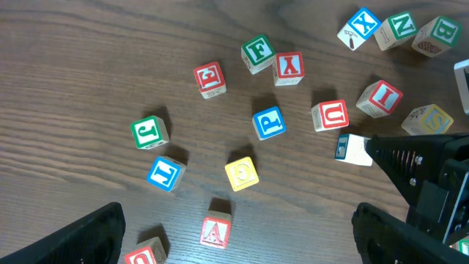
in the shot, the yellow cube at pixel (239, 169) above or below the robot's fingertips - above
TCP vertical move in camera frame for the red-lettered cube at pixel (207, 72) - up
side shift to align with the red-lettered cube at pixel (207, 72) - 3.2 centimetres to the left
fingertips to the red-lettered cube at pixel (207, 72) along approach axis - 20.3 centimetres
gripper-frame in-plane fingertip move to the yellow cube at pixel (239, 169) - 0.5 centimetres to the right; 7.9 centimetres down
